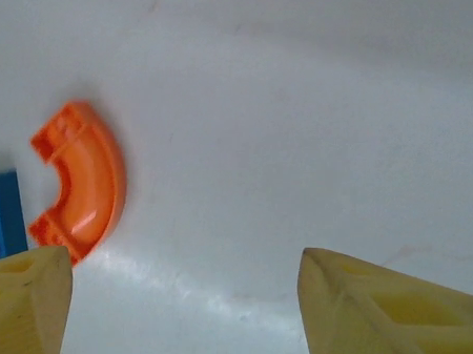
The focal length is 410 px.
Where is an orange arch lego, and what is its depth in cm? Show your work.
Position in the image: (75, 141)
Opposite edges: (75, 263), (79, 102)
Span in pixels = √((79 - 75)² + (263 - 102)²) = 161 px
True span ≈ 8.1 cm
Distance from the camera = focal length · true span / span in pixels = 410 · 8.1 / 161 = 20.6 cm
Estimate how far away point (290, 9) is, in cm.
18.8
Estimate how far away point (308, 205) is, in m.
0.192
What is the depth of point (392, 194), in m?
0.183
